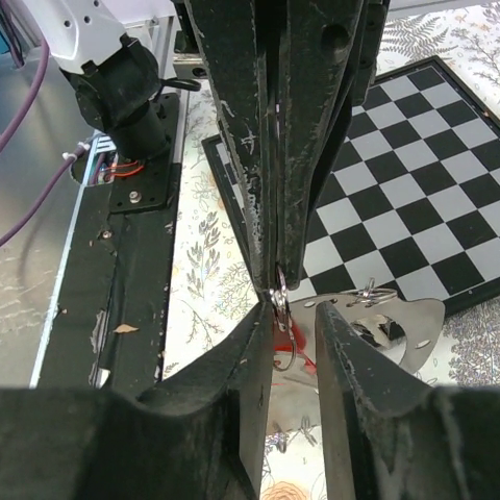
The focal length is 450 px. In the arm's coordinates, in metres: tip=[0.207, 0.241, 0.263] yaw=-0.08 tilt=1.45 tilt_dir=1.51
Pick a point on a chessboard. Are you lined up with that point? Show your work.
Chessboard: at (446, 218)
Going straight down, the gripper lands at: (340, 449)
Offset right in the image ≈ 0.115 m
Offset up in the image ≈ 0.203 m
Image right, in the arm's axes = (cos(yaw), sin(yaw)) = (cos(-0.08), sin(-0.08)) = (0.997, -0.080)
Image up, in the arm's axes = (-sin(yaw), cos(yaw)) = (0.080, 0.997)
Move = offset right × image right + offset up × image up = 0.115 × (0.997, -0.080) + 0.203 × (0.080, 0.997) = (0.131, 0.193) m
New position = tip + move = (0.207, 0.241) + (0.131, 0.193) = (0.338, 0.434) m
Distance to move = √(0.131² + 0.193²) = 0.233 m
Lined up (within 0.02 m)? 0.233 ≥ 0.02, so no
